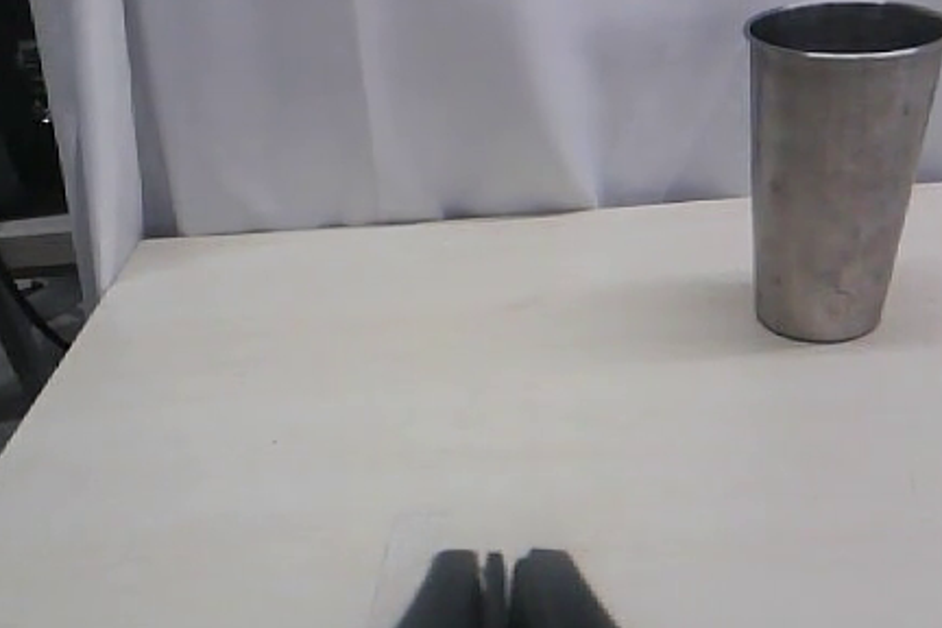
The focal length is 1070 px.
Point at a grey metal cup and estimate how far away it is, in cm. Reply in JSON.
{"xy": [842, 81], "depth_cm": 44.4}
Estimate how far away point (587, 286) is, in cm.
60.4
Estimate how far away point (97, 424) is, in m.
0.520
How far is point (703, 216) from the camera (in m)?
0.673
